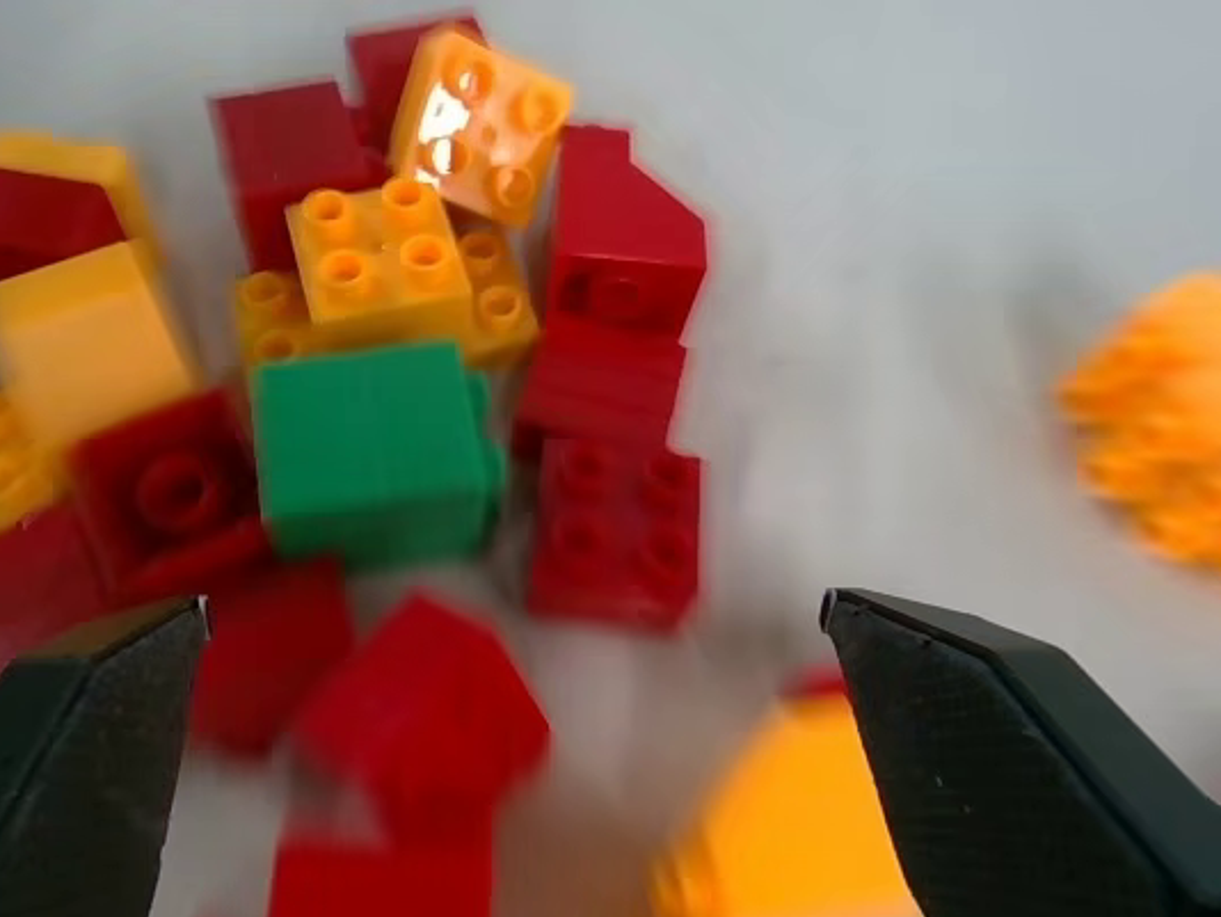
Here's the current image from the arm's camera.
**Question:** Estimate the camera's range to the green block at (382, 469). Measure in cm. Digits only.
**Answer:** 14.4

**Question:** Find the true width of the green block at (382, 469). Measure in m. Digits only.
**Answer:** 0.038

